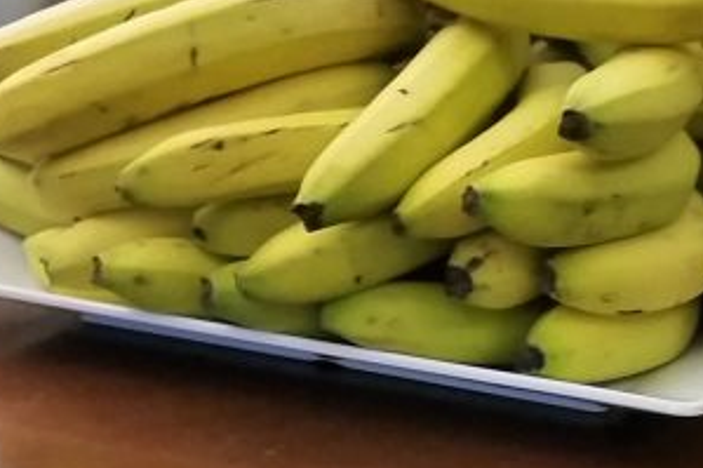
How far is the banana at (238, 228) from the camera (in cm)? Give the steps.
Edge pixels: (194, 235), (295, 219)
Physical size ≈ 3.9 cm
Size in pixels = sqrt((295 - 194)^2 + (235 - 219)^2) = 102 px
Focal length ≈ 1740 px
Distance from the camera = focal length * physical size / size in pixels = 1740 * 3.9 / 102 = 66.5 cm
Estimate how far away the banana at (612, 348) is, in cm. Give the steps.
Edge pixels: (525, 346), (693, 340)
Physical size ≈ 6.1 cm
Size in pixels = sqrt((693 - 525)^2 + (346 - 340)^2) = 168 px
Distance from the camera = focal length * physical size / size in pixels = 1740 * 6.1 / 168 = 63.2 cm
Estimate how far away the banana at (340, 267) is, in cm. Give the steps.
Edge pixels: (238, 265), (444, 252)
Physical size ≈ 7.7 cm
Size in pixels = sqrt((444 - 238)^2 + (265 - 252)^2) = 206 px
Distance from the camera = focal length * physical size / size in pixels = 1740 * 7.7 / 206 = 65.0 cm
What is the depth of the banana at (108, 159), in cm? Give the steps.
Edge pixels: (46, 198), (394, 70)
Physical size ≈ 15.2 cm
Size in pixels = sqrt((394 - 46)^2 + (198 - 70)^2) = 371 px
Distance from the camera = focal length * physical size / size in pixels = 1740 * 15.2 / 371 = 71.3 cm
